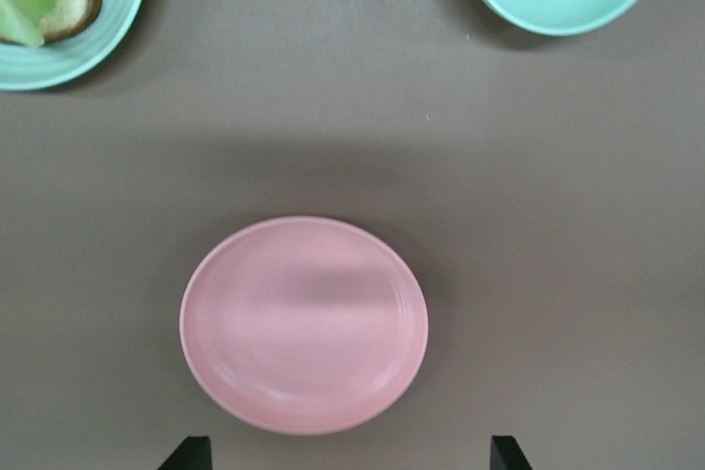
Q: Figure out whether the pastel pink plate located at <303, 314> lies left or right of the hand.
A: Hmm, left.
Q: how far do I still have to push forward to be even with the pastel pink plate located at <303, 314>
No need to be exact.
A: Estimated 238 mm.
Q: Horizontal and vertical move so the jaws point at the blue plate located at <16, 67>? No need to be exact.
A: Translate 226 mm to the left and 178 mm up.
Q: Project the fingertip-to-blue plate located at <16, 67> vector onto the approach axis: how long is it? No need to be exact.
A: Approximately 154 mm.
